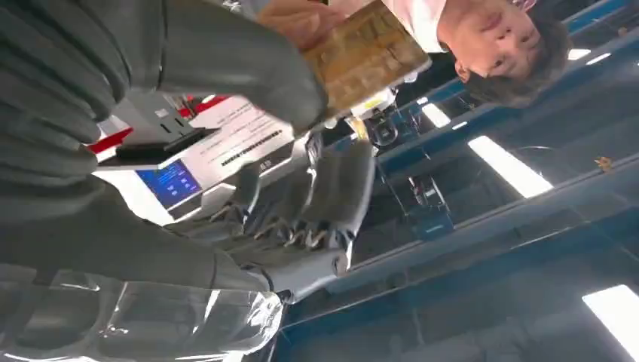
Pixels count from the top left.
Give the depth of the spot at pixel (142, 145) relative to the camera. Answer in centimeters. It's roughly 133.2 centimeters from the lens.
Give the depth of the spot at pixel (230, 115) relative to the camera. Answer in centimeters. It's roughly 662.3 centimeters from the lens.
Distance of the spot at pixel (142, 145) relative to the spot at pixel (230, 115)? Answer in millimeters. My estimate is 5543 millimeters.
